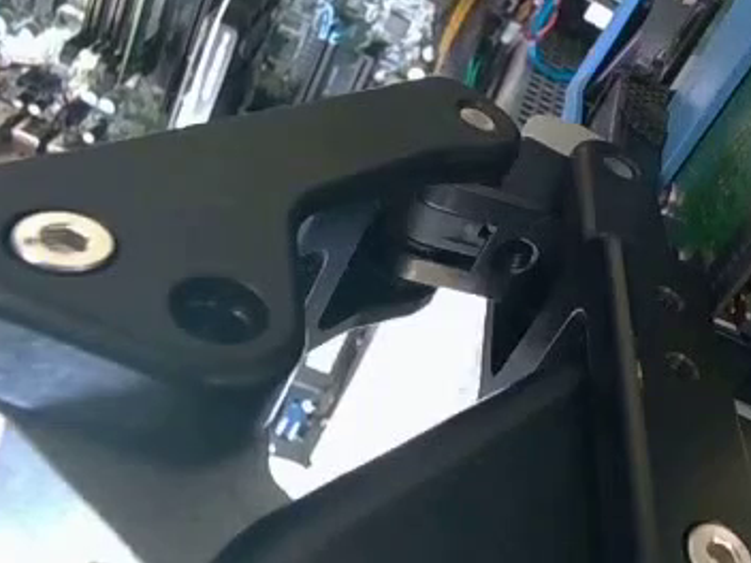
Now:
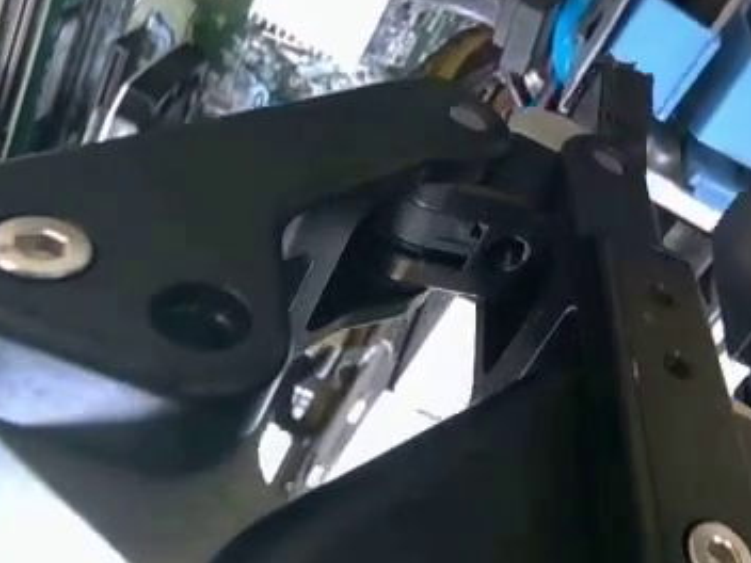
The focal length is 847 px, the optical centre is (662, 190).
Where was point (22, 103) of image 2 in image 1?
[136, 26]
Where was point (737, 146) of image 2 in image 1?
hidden
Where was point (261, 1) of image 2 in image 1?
out of view
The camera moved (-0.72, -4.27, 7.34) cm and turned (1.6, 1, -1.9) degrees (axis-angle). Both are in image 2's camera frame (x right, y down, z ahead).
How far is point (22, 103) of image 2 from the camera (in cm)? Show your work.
In image 1: (136, 26)
Lens distortion: too large to triangulate
Depth by eye ≈ 33.5 cm
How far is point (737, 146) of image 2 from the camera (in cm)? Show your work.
In image 1: hidden, so can't triangulate
Depth by eye ≈ 21.7 cm
